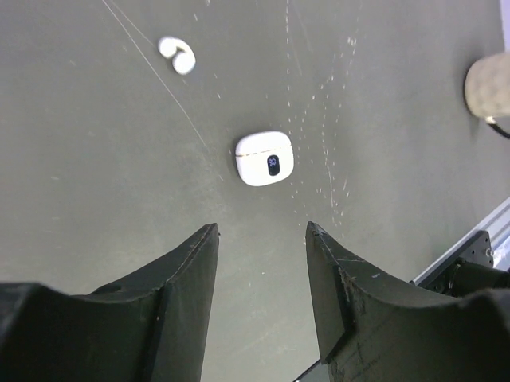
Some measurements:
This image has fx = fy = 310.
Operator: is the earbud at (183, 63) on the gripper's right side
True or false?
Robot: False
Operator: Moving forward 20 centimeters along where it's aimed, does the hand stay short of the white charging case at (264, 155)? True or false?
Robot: False
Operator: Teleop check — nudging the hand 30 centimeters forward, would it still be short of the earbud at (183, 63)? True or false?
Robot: False
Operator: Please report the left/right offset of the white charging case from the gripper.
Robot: 0.3 centimeters right
